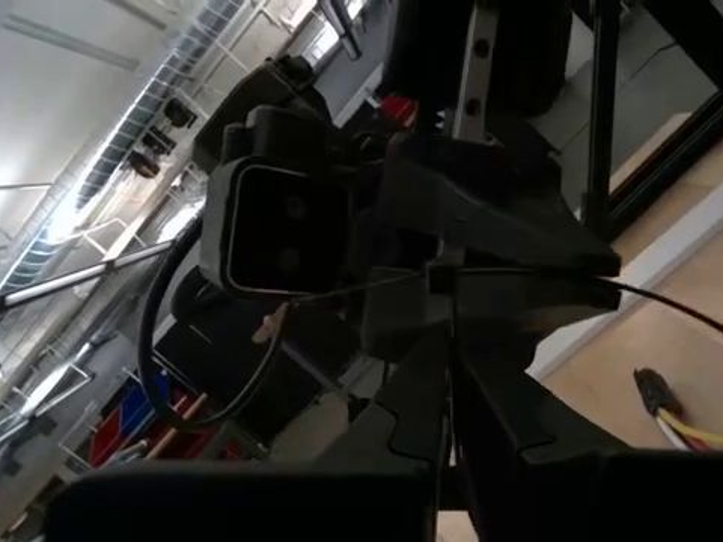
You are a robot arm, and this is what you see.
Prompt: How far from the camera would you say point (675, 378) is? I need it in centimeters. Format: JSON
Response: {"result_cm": 32}

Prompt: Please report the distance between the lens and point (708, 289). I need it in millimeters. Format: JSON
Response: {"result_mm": 356}

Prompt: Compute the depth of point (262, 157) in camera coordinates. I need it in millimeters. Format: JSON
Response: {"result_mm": 176}

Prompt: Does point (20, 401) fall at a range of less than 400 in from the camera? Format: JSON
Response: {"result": true}

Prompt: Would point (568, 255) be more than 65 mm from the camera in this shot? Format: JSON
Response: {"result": true}

